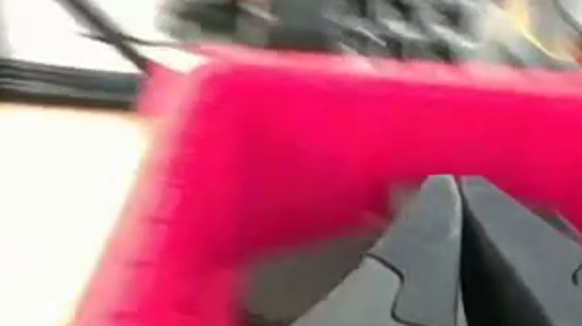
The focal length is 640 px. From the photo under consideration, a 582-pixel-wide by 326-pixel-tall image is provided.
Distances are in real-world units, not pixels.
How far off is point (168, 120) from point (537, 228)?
1.278ft

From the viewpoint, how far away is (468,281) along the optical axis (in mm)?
89

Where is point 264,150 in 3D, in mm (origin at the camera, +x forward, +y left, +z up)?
(529, 19, 11)

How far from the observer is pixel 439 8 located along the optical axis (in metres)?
2.294

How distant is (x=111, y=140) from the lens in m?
0.753

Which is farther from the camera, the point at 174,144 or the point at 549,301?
the point at 174,144

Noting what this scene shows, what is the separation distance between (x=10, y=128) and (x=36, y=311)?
28.1 centimetres

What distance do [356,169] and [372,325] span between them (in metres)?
0.474

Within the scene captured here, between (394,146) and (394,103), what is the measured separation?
0.040 meters

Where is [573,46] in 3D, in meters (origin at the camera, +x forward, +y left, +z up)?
(2.437, -1.157, 0.474)

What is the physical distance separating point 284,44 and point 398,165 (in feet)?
0.932

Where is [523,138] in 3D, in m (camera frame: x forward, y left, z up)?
(0.503, -0.192, 0.019)

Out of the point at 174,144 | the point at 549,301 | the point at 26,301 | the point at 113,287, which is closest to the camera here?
the point at 549,301

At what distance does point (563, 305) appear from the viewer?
6.1cm

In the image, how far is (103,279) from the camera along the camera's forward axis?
33.5 cm

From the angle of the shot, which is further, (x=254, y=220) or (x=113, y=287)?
(x=254, y=220)

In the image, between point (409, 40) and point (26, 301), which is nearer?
point (26, 301)

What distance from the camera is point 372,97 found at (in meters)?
0.493

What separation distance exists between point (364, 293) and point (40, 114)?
783 mm

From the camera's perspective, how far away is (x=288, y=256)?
1.452 ft

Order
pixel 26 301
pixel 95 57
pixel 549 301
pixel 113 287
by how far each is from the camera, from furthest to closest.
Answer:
1. pixel 95 57
2. pixel 26 301
3. pixel 113 287
4. pixel 549 301

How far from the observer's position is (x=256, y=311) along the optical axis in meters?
0.402

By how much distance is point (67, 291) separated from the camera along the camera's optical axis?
57.4cm
